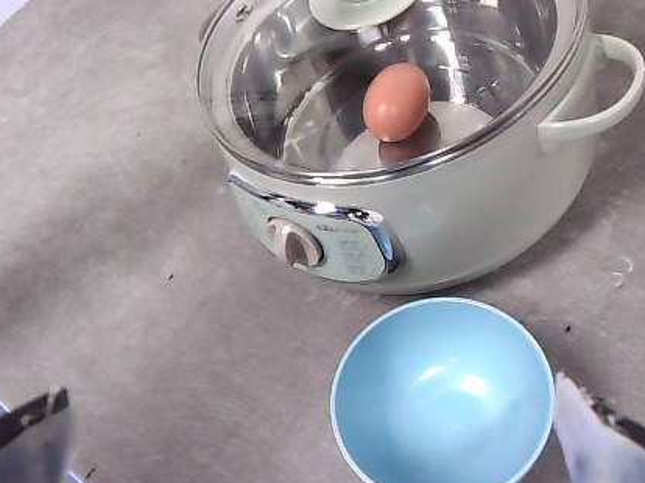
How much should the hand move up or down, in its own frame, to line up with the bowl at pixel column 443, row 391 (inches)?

6 inches down

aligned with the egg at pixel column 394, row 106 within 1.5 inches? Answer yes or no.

no

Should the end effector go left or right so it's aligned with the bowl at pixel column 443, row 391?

right

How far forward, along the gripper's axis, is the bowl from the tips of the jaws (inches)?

10 inches

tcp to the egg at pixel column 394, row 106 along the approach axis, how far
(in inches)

14 inches

